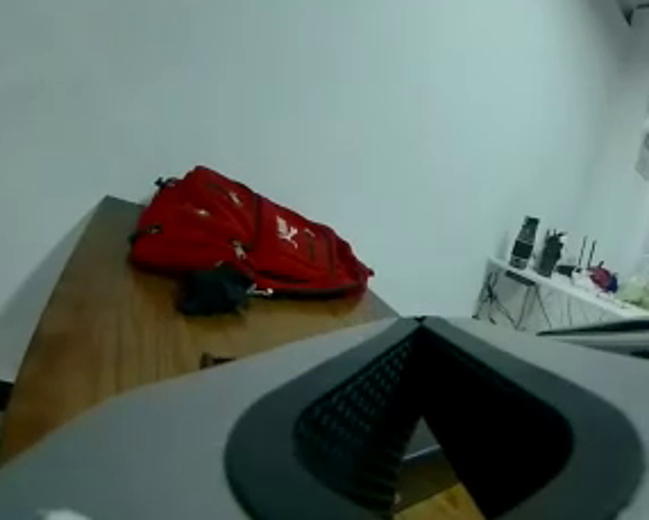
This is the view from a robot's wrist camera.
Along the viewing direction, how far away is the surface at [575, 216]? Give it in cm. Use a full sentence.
The surface at [575, 216] has a depth from the camera of 183 cm.
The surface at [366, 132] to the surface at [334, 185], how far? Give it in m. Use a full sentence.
The distance separating the surface at [366, 132] and the surface at [334, 185] is roughly 0.19 m.
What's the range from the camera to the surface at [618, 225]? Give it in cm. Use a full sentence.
The camera sees the surface at [618, 225] at a depth of 183 cm.
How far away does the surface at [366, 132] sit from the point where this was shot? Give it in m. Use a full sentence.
The z-distance from the camera to the surface at [366, 132] is 1.02 m.
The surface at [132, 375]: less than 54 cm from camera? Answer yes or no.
yes
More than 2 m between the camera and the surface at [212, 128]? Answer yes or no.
no
